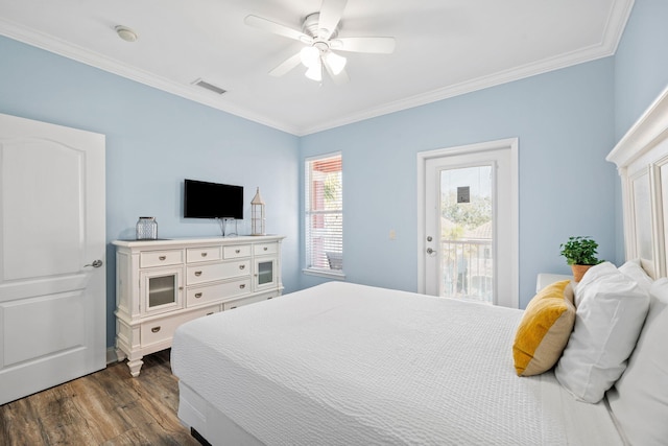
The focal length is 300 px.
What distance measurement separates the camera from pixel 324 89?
3.23 m

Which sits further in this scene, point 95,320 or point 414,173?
point 414,173

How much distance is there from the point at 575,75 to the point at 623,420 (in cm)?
283

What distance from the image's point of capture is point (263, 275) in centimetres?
352

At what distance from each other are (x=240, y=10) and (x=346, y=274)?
121 inches

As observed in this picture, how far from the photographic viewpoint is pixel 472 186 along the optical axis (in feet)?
10.3

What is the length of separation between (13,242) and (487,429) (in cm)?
303

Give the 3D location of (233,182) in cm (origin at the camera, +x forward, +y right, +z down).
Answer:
(368, -125, -50)

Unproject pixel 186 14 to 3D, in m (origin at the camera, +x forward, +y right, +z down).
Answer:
(2.05, -1.02, -1.44)

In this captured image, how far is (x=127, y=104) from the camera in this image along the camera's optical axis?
2781 millimetres

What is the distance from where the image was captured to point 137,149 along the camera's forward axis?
2854 mm

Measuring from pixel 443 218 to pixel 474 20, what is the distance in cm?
186

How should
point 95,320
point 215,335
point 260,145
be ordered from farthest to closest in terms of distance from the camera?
point 260,145, point 95,320, point 215,335

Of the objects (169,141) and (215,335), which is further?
(169,141)

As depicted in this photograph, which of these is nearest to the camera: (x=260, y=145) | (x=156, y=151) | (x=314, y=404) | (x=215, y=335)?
(x=314, y=404)

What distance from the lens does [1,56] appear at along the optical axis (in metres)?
2.15

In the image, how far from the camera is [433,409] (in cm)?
92

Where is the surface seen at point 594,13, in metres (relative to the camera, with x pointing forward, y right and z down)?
(2.05, 1.80, -1.45)

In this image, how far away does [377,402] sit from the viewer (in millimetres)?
983

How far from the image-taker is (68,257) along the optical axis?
2346 mm

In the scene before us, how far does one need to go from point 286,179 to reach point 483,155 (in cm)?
259

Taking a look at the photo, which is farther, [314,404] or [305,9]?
[305,9]

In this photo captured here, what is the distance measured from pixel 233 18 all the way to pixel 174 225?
2.05 metres
